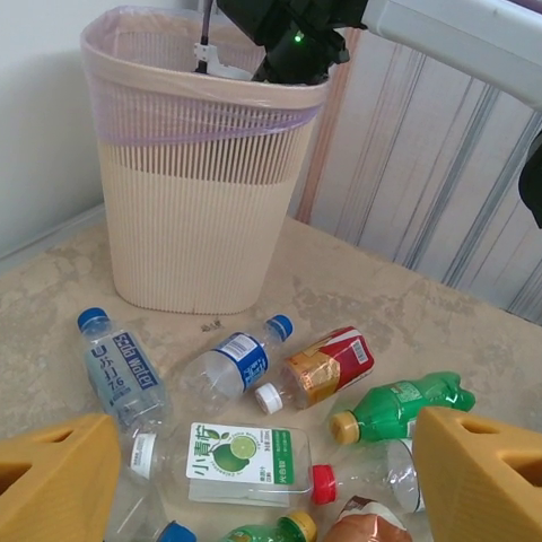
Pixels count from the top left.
would the beige bin be more than 6 inches across
Answer in JSON.
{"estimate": true}
would the soda bottle seen at (221, 373) be more than 0.9 inches across
Answer in JSON.
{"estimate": true}
Range to the soda bottle seen at (221, 373) in inches? Answer in JSON.
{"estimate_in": 17.2}
How far from the beige bin seen at (201, 151) is the soda bottle seen at (221, 373) in inches? Answer in JSON.
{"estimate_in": 8.5}
